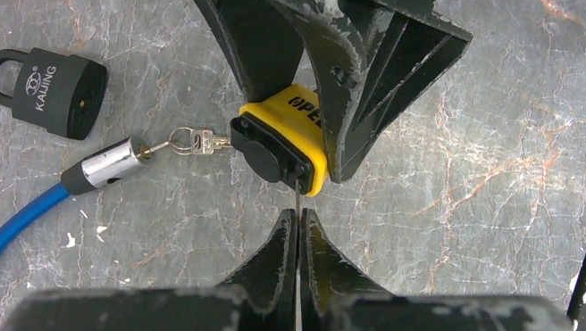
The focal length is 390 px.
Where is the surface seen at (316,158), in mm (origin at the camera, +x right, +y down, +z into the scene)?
(10, -3, 158)

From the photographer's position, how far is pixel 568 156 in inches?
10.13

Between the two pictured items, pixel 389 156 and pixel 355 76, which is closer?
pixel 355 76

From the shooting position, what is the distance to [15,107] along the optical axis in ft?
0.89

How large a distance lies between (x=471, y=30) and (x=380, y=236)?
15.8cm

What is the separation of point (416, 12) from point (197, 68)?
0.716 ft

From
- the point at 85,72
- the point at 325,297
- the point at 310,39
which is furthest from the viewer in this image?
the point at 85,72

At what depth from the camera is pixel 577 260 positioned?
25.4 centimetres

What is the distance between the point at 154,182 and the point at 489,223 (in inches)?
9.42

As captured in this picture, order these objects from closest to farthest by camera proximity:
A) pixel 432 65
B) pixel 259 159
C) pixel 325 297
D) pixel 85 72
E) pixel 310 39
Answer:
pixel 325 297 < pixel 310 39 < pixel 432 65 < pixel 259 159 < pixel 85 72

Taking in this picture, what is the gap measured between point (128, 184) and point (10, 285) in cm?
11.9

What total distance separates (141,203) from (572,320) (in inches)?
12.27

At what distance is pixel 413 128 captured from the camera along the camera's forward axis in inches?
10.56

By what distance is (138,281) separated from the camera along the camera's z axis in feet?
0.93

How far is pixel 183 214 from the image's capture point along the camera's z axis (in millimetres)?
282

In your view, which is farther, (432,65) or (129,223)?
(129,223)

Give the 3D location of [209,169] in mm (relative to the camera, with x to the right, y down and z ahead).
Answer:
(-60, 3, 281)

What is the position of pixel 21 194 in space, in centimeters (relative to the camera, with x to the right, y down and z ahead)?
(-20.4, 2.2, 29.4)

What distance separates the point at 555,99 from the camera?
0.26 m

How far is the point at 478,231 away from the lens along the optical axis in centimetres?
26.1

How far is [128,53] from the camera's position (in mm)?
291

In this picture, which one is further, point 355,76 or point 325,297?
point 355,76

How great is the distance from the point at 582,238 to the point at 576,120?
0.08m
